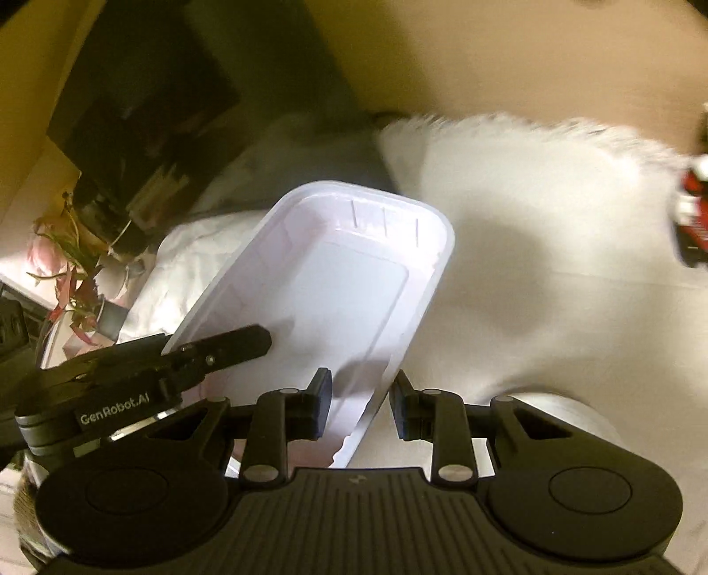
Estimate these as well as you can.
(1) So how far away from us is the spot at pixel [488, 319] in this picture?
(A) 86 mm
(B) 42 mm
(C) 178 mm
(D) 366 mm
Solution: (D) 366 mm
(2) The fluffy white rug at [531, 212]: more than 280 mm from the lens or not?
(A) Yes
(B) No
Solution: (A) Yes
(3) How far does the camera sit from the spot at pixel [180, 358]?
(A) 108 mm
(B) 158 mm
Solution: (B) 158 mm
